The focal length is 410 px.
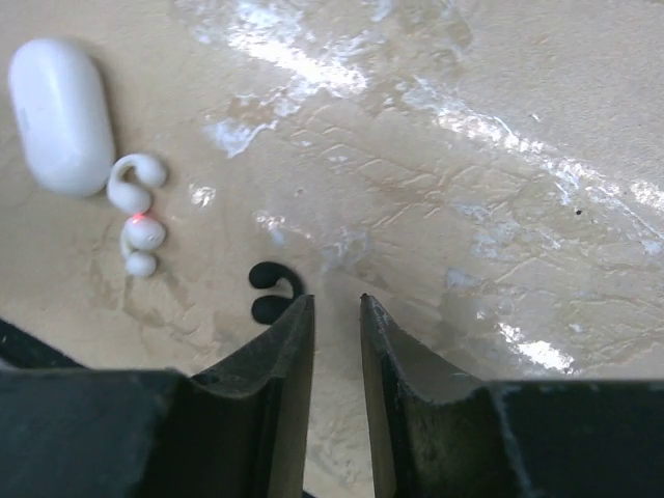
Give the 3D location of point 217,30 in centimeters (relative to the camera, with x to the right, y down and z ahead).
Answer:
(-5.1, -9.3, 16.8)

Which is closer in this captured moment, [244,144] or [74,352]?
[244,144]

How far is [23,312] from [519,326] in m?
0.25

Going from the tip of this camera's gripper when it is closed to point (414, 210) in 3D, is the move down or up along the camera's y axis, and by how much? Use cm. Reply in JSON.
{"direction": "up", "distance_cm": 3.6}

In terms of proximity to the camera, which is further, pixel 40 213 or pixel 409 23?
pixel 40 213

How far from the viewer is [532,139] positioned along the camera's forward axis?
0.475ft

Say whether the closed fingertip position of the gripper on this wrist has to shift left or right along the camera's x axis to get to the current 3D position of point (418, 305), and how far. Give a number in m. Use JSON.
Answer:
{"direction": "right", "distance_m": 0.033}

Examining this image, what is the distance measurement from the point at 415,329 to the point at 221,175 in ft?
0.34

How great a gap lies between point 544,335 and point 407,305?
53 mm

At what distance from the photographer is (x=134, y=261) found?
18.3 centimetres

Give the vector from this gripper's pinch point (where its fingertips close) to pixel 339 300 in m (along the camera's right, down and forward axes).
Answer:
(0.001, 0.001, 0.023)

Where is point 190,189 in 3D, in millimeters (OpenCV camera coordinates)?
(-67, -30, 182)

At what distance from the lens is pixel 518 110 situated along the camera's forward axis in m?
0.14

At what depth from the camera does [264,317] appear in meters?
0.17

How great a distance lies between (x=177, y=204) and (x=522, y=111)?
0.15m

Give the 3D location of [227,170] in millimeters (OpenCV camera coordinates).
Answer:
(-49, -37, 176)

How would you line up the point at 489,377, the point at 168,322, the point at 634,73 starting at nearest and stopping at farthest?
1. the point at 634,73
2. the point at 489,377
3. the point at 168,322

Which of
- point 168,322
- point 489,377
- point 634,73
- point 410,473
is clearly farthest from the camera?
point 168,322

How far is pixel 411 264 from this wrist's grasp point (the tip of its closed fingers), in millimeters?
36

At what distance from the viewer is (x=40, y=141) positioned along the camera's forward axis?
169mm

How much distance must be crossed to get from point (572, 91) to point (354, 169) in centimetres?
8.1

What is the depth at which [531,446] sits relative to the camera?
0.03 m

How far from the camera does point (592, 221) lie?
5.67 inches

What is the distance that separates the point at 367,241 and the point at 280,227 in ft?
0.12

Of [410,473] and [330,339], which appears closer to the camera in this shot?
[410,473]

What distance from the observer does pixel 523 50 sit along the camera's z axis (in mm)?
141

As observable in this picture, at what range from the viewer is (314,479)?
19.0 centimetres
